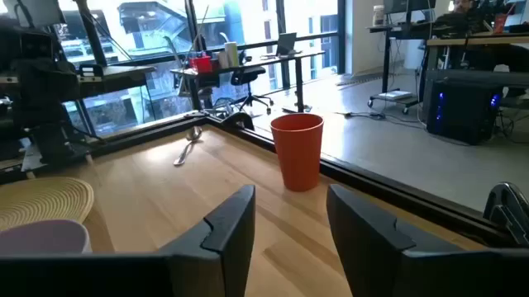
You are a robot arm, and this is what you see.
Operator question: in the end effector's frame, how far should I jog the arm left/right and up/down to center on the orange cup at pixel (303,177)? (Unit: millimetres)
right by 40, down by 126
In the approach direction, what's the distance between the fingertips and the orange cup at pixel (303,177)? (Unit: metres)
0.265
